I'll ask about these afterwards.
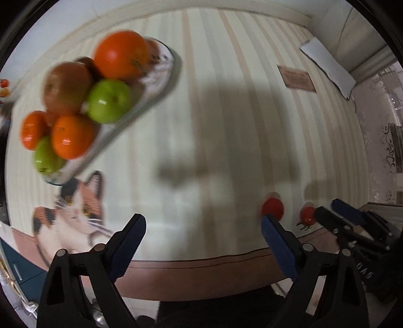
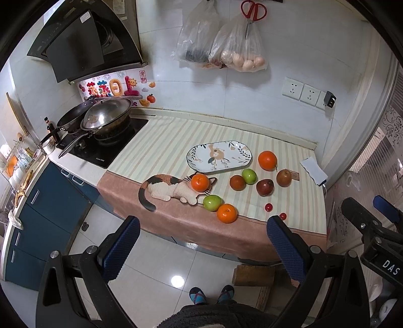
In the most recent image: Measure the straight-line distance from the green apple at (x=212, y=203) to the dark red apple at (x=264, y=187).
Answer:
Close to 193 mm.
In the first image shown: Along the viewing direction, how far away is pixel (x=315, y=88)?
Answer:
I'd say 192 mm.
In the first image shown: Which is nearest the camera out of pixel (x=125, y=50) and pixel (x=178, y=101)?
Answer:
Pixel (x=125, y=50) is closer.
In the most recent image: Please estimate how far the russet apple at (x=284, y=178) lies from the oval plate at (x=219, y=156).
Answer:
I'd say 287 mm.
